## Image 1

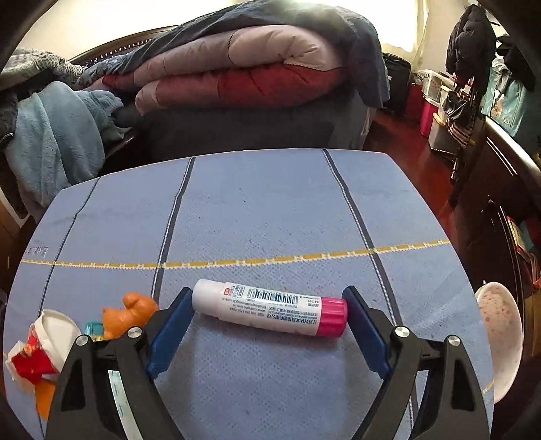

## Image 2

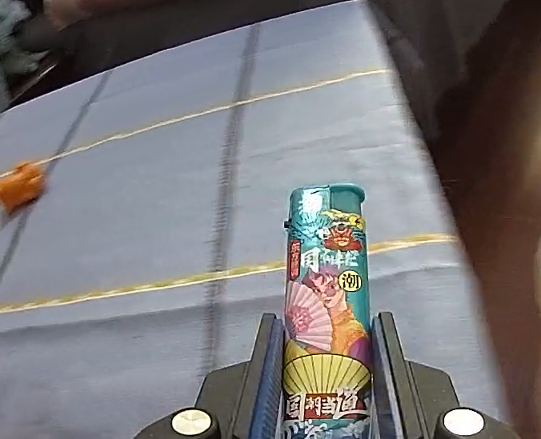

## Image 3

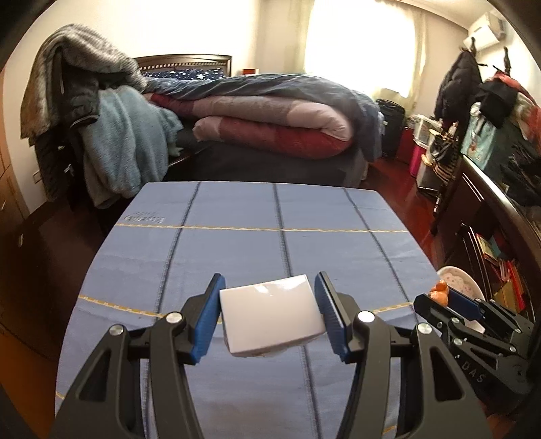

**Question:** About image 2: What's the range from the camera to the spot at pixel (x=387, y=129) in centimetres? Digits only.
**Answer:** 27

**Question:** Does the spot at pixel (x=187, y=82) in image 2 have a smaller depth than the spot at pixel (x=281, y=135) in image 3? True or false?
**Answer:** True

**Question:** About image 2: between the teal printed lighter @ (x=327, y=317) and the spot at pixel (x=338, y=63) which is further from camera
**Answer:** spot at pixel (x=338, y=63)

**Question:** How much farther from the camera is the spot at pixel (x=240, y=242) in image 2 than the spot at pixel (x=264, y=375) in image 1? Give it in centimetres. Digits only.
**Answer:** 14

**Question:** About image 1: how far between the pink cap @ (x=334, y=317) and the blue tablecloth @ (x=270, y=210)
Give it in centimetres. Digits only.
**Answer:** 11

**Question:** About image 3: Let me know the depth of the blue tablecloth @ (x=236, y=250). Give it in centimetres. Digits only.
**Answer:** 30

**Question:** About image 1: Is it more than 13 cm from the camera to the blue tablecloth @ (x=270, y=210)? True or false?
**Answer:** True

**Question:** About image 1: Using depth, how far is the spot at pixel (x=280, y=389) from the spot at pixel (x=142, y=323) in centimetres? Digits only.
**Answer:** 9

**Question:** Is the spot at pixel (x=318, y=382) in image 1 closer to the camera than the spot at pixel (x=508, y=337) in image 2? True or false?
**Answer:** True

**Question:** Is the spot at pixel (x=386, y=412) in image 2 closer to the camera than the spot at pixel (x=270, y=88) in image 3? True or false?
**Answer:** True

